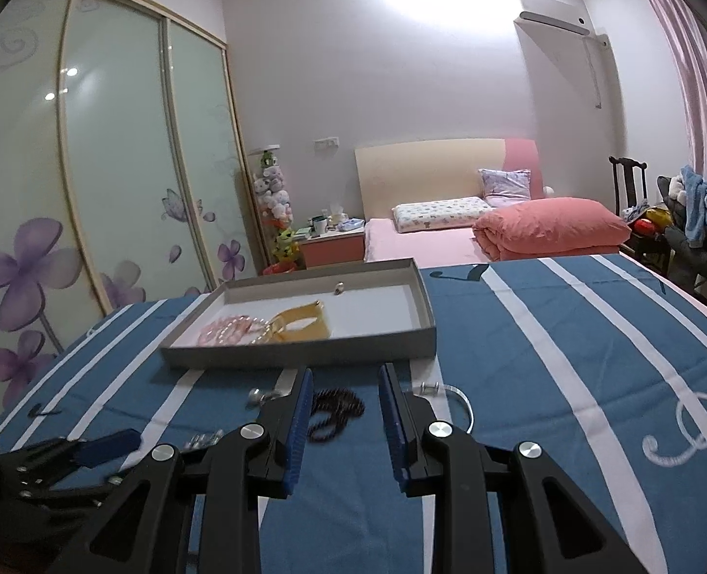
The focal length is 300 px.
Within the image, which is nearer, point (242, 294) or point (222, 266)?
point (242, 294)

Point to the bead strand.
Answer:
(335, 413)

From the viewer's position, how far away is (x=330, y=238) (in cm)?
205.2

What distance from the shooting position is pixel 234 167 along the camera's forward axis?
2.047 m

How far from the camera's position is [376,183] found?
2.153m

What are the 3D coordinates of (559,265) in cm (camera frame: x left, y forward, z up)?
(-35.6, 43.0, 4.1)

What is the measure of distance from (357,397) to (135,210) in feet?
4.488

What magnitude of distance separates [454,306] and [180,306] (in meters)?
0.496

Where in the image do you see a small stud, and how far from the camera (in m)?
[340,288], 0.453 m

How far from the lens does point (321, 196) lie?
7.497 ft

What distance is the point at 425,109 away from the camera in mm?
1962

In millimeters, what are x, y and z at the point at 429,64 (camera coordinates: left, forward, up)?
(-599, 1805, 1724)

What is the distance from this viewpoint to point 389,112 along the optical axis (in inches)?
78.46

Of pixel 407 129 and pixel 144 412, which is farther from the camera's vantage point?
pixel 407 129

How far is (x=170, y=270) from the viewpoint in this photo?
131.1 centimetres

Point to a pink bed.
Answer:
(444, 245)

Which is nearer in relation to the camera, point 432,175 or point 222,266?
point 222,266

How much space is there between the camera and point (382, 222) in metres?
2.163

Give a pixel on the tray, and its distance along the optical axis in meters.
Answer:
(298, 357), 0.292 meters

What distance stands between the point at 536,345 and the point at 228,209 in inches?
81.07

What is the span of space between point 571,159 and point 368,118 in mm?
1796
